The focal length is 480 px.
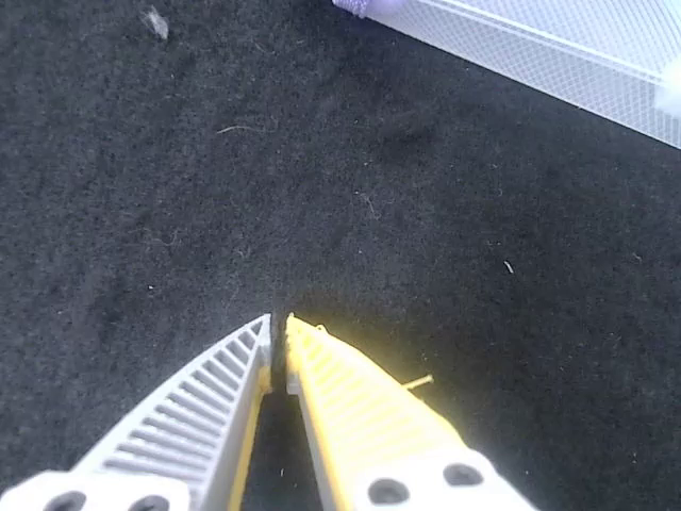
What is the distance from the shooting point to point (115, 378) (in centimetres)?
15.1

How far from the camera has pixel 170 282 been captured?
0.16 m

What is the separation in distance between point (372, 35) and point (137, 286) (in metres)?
0.12

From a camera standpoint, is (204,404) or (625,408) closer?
(204,404)

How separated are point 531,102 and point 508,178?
3.0 cm

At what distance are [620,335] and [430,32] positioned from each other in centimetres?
12.4

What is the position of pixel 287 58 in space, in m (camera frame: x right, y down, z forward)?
(-0.015, -0.069, 0.174)

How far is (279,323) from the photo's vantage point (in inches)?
6.15

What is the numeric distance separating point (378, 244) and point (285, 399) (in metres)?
0.06

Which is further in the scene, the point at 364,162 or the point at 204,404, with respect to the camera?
the point at 364,162

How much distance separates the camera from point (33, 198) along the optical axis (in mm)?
160

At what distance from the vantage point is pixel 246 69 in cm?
17.3

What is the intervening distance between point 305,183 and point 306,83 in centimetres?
3.7

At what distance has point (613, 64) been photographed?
0.541ft

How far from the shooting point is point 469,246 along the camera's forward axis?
0.536ft

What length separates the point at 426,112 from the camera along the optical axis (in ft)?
0.56

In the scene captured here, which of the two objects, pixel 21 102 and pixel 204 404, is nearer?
pixel 204 404

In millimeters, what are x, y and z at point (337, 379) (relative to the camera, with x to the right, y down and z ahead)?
(2, 29, 108)

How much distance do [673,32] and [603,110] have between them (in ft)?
0.11

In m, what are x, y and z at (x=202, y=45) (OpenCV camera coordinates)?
(-0.045, -0.073, 0.174)

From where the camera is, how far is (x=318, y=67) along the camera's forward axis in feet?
0.57
